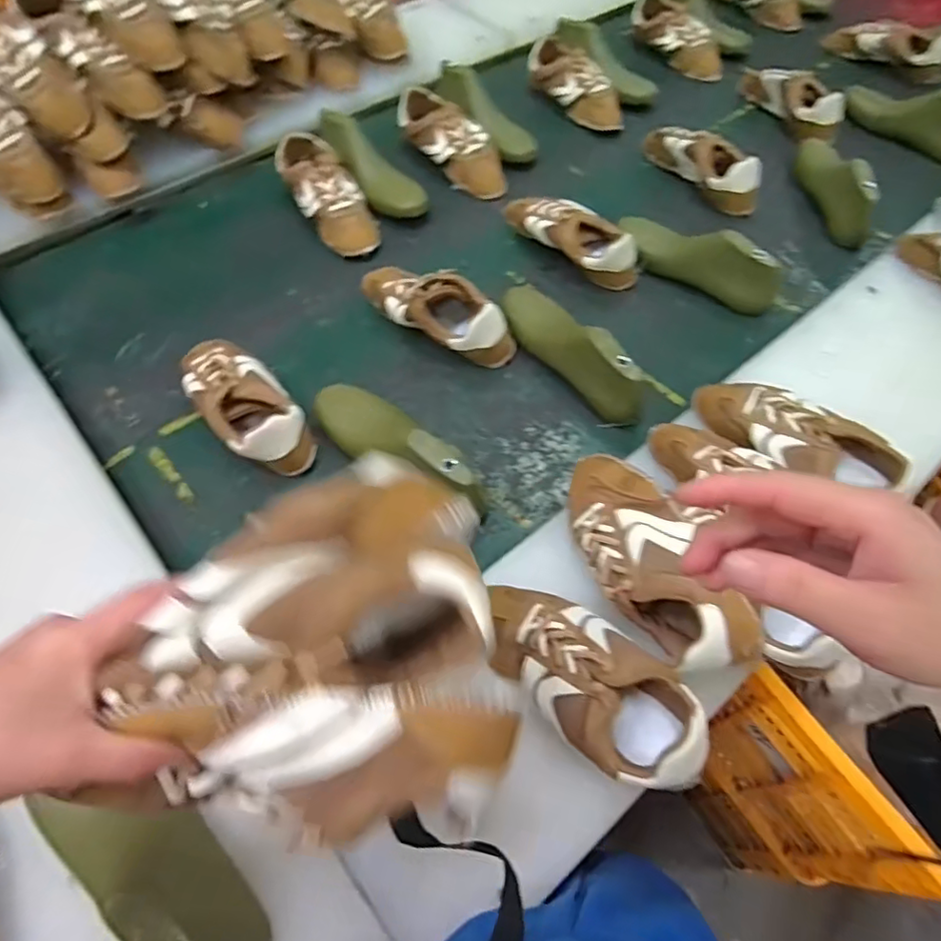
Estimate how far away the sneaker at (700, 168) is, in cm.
100.0
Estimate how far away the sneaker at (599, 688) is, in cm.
52.3
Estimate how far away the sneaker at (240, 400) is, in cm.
72.3
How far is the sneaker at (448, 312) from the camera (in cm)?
81.3
